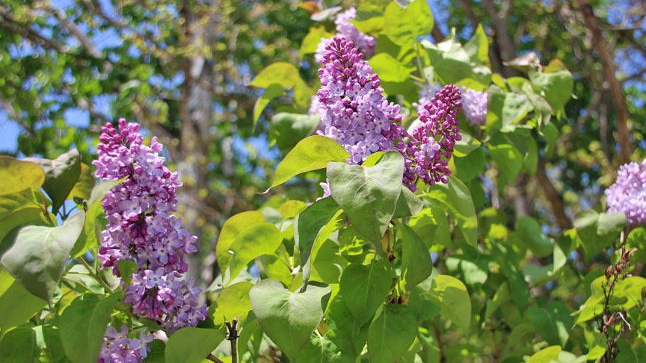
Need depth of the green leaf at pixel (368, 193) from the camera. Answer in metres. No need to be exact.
0.69m

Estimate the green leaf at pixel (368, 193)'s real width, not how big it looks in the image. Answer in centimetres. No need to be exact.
6cm

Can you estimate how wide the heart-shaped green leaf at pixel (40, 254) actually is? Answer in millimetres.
49mm

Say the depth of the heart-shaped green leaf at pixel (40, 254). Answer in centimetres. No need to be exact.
72cm

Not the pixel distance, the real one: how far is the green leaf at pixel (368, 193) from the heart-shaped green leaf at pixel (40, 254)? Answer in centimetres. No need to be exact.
25cm

